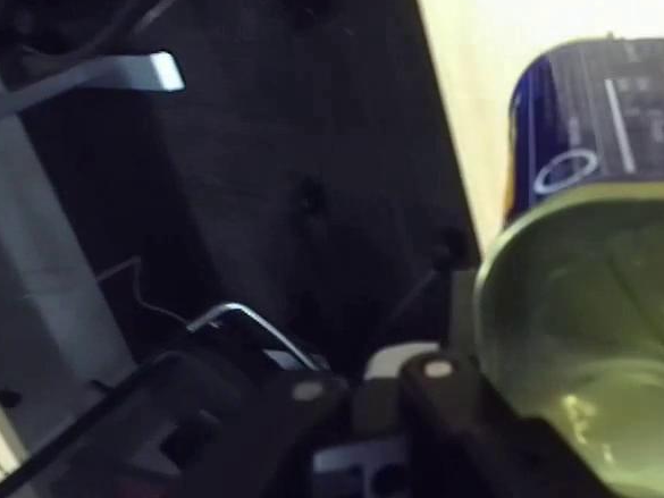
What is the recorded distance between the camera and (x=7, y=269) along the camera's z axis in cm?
245.1

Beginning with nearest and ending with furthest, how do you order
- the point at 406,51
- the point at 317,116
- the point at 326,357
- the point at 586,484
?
the point at 586,484 → the point at 406,51 → the point at 317,116 → the point at 326,357

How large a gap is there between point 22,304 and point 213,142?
839 mm

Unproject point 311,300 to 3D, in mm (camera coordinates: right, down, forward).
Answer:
(-45, 125, 2093)

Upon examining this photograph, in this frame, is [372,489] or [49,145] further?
[49,145]

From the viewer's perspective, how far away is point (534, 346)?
0.147 m

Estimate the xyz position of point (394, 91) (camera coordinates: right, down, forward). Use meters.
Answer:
(0.117, -0.296, 1.557)

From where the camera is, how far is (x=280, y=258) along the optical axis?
2.083 meters

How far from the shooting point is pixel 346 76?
1.616 m

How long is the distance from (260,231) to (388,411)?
1971 millimetres

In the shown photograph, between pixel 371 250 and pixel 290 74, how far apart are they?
414mm

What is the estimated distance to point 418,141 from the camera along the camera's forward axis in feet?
5.187

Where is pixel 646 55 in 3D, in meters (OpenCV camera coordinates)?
(0.065, -0.040, 0.163)

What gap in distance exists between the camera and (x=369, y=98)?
1.604 meters

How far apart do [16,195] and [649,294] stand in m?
2.481

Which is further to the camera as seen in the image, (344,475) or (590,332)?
(590,332)

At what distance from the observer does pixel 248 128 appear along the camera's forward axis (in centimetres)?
190.6

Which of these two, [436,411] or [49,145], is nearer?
[436,411]

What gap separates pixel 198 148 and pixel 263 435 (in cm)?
200.2

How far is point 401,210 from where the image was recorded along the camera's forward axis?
170.5cm

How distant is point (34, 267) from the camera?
8.195 ft

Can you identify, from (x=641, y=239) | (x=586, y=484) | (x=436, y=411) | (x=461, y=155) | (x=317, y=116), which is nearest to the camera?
(x=586, y=484)
